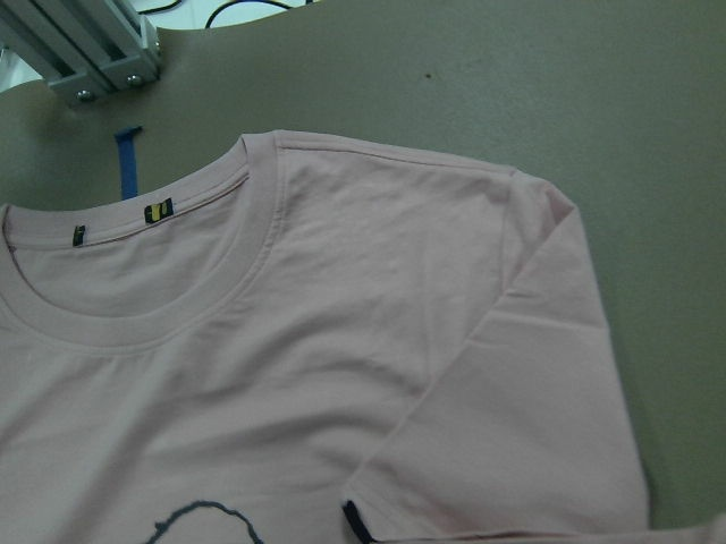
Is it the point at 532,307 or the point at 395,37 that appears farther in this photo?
the point at 395,37

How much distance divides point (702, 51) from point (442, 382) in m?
0.228

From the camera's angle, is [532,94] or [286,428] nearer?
[286,428]

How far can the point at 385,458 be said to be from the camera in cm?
23.5

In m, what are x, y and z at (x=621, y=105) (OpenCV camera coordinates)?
(0.137, -0.088, 0.279)

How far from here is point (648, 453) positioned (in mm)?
226

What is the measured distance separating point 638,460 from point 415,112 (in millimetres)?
205

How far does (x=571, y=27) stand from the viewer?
29.9 centimetres

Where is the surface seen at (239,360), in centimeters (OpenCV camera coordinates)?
(-6.3, 4.6, 26.6)

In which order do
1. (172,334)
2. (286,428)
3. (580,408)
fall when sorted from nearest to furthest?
(580,408), (286,428), (172,334)

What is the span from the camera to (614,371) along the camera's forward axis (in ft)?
0.772

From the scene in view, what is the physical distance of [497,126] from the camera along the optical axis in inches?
11.29

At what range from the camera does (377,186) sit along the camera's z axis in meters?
0.285

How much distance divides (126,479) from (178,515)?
0.106ft

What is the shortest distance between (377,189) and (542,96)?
0.105 meters

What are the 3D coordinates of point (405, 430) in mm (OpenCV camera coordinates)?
(19, 73, 239)

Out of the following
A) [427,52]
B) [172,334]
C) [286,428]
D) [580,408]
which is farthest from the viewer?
[427,52]

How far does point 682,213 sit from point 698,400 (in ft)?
0.294

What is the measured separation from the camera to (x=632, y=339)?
242 mm

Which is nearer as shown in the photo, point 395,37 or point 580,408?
point 580,408

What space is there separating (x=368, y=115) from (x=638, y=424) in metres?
0.209

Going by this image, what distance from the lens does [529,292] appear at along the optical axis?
251mm

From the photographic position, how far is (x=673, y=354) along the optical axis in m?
0.237
